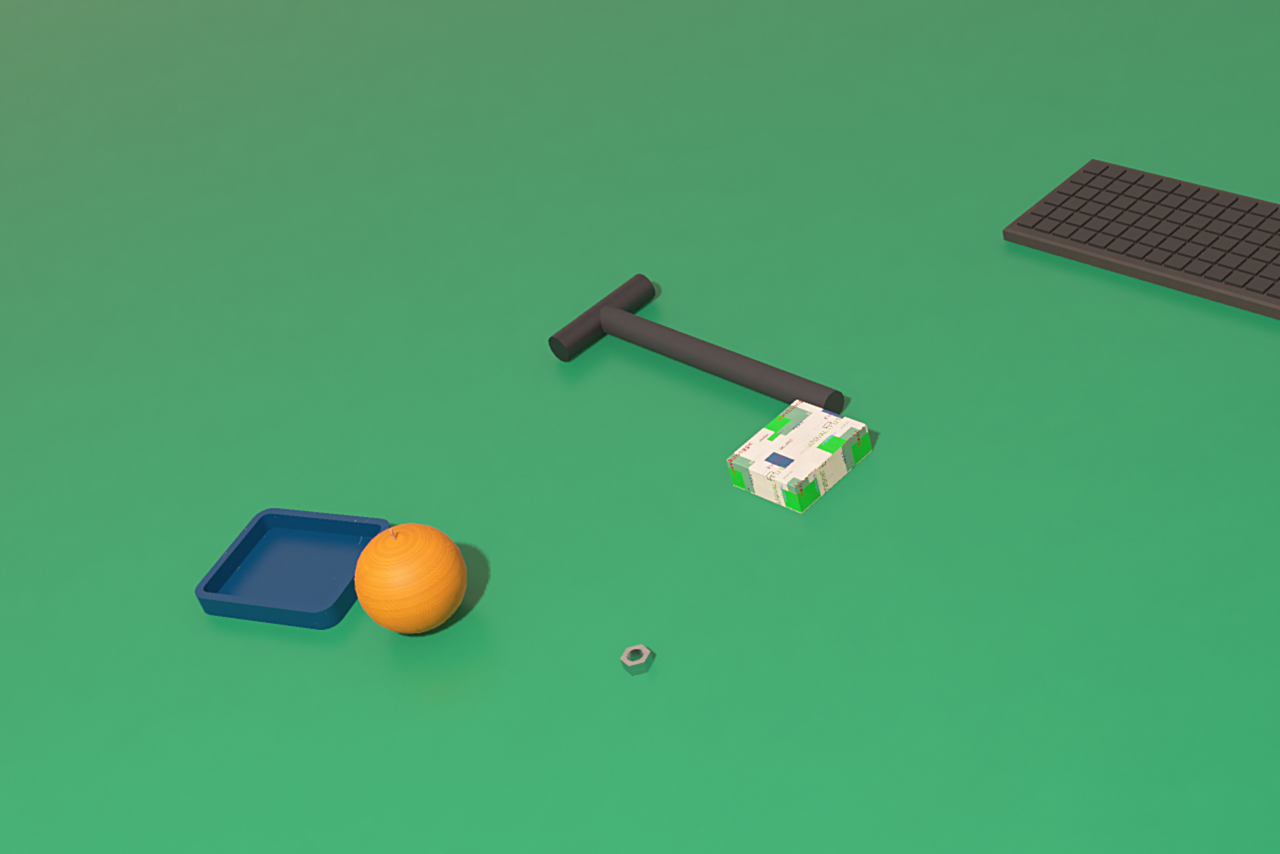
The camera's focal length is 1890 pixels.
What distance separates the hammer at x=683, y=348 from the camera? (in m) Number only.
1.62
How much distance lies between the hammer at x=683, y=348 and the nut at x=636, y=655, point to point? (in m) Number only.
0.36
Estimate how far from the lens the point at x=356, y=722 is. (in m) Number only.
1.38
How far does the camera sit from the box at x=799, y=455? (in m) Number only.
1.45
